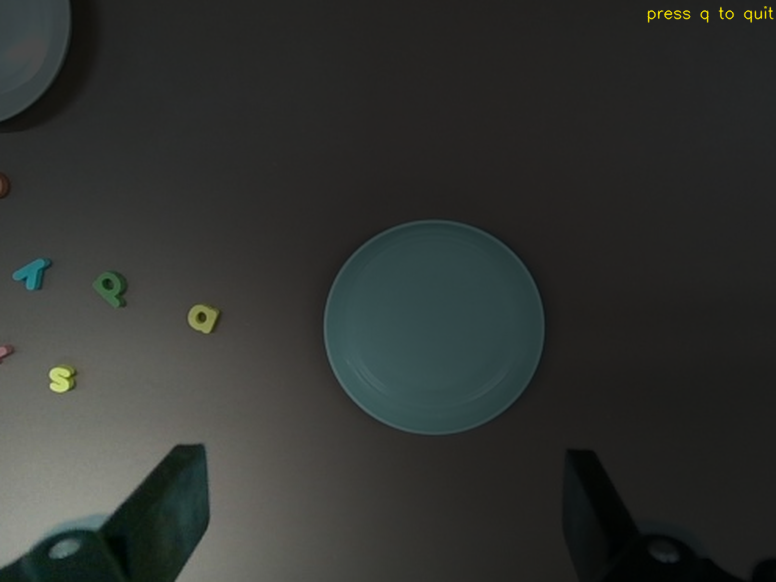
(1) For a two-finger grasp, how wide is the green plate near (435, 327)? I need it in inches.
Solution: 7.8
